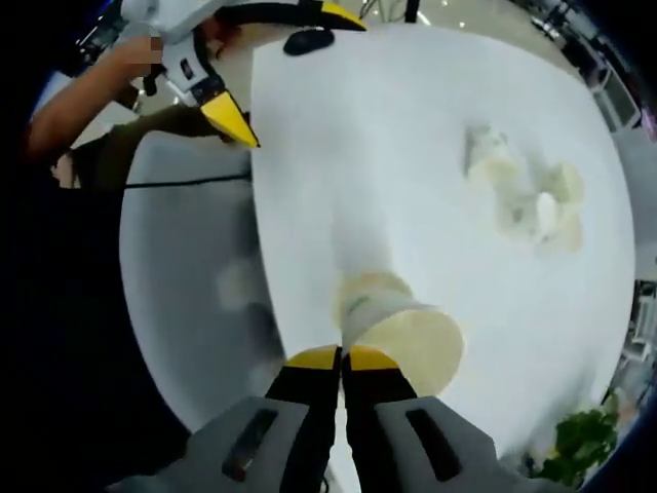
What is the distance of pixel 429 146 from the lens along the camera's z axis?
26.1 cm

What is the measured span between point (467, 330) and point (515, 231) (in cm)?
15.6

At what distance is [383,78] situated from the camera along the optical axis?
0.874 feet

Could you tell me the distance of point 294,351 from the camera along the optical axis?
0.278m

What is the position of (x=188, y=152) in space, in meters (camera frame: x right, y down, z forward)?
(-0.185, -0.119, 0.201)

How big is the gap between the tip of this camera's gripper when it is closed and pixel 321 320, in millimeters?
154

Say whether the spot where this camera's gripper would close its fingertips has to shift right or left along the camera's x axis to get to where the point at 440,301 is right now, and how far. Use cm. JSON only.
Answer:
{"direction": "right", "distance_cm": 12.3}

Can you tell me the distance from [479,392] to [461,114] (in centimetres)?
45.8

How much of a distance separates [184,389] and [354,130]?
0.411m

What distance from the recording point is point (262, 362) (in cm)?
30.4

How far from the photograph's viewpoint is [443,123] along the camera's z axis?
10.17 inches

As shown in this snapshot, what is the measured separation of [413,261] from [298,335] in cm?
18.1

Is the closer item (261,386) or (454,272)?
(454,272)

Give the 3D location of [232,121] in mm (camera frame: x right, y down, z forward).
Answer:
(-67, -81, 108)

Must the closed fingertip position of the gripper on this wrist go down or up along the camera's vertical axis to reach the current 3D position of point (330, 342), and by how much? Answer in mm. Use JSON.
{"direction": "down", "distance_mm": 69}

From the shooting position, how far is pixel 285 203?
27.9 cm

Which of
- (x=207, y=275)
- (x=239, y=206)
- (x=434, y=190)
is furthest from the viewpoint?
(x=239, y=206)

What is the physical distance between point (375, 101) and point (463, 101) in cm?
15.4

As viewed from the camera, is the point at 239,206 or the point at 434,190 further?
the point at 239,206

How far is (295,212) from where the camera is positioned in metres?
0.277

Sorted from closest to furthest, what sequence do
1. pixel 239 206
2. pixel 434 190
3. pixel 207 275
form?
pixel 207 275
pixel 434 190
pixel 239 206

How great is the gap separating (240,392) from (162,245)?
9.34 inches

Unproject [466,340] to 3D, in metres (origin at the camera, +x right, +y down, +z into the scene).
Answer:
(0.184, 0.131, 0.255)

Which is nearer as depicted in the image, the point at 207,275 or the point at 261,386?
the point at 207,275

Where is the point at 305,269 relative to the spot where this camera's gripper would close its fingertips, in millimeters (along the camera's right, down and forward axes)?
(-54, -30, 148)

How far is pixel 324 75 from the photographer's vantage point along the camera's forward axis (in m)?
0.275

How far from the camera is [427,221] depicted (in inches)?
10.31
